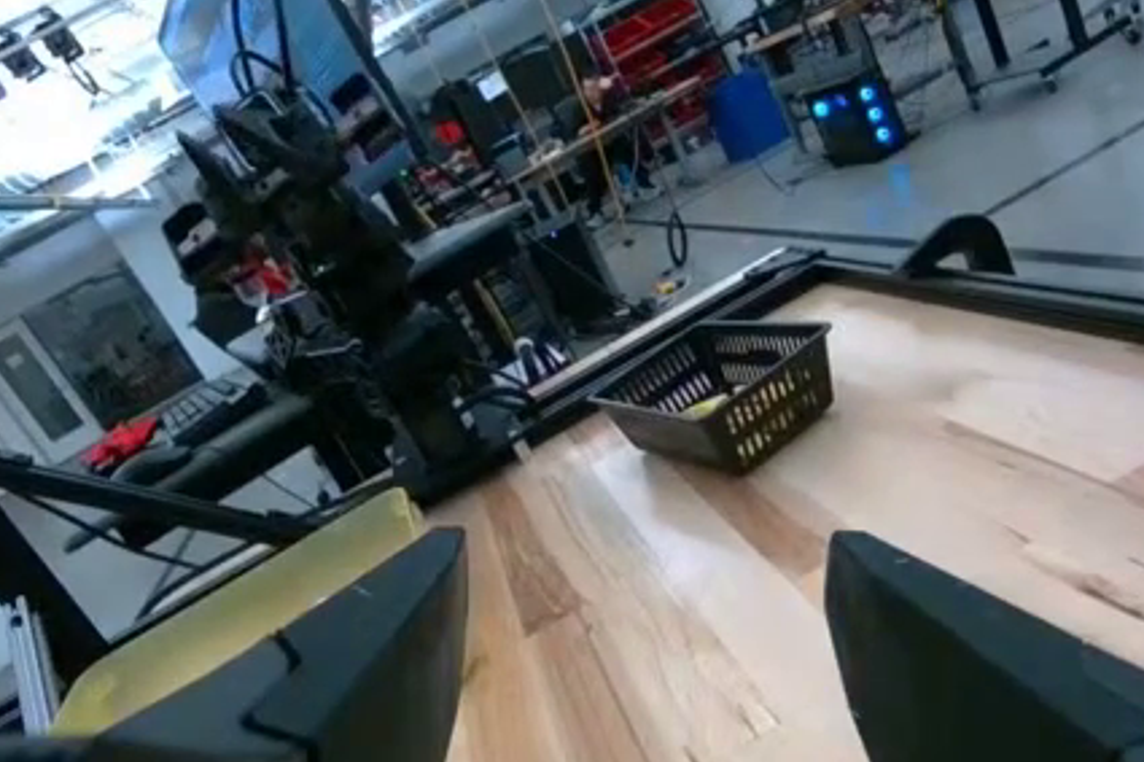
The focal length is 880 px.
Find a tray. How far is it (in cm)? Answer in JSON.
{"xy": [243, 615], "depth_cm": 62.3}
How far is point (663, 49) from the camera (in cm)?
525.0
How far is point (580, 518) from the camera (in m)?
0.598
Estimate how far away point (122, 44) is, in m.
4.677
